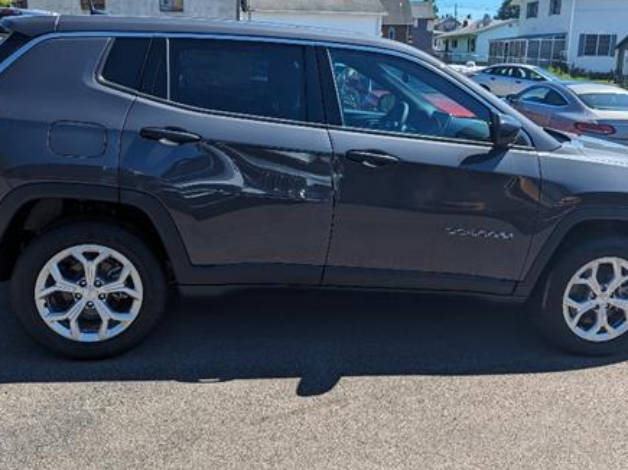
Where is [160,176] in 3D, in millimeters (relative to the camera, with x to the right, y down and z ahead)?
(-823, -316, 3271)

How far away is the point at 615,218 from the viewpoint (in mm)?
3702

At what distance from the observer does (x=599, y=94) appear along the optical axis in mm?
11304

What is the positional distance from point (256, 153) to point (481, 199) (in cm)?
131

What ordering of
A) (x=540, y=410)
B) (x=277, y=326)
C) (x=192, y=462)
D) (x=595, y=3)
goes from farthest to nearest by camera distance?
(x=595, y=3) > (x=277, y=326) > (x=540, y=410) > (x=192, y=462)

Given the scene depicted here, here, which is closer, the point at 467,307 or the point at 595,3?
the point at 467,307

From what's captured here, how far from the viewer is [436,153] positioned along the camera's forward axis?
3.46 m

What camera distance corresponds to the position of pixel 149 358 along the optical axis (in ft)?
11.7

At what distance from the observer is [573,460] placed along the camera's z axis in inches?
115

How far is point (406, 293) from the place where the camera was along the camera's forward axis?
146 inches

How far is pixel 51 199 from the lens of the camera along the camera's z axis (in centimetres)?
342

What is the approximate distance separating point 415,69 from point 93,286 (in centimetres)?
223

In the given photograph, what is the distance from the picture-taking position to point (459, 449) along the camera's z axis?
295 cm

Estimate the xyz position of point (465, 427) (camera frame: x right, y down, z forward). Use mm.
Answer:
(753, 954, 3114)

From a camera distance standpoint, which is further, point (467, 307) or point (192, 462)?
point (467, 307)

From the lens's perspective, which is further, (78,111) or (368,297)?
(368,297)

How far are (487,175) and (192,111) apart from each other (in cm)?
170

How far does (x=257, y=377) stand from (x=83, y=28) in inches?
86.0

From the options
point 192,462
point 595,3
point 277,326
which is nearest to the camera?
point 192,462

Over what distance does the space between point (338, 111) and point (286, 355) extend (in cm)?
147

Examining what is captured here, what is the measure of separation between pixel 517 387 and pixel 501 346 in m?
0.50

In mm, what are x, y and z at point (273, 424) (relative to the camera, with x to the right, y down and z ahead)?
(-198, 921, 3043)

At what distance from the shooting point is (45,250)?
10.9 ft
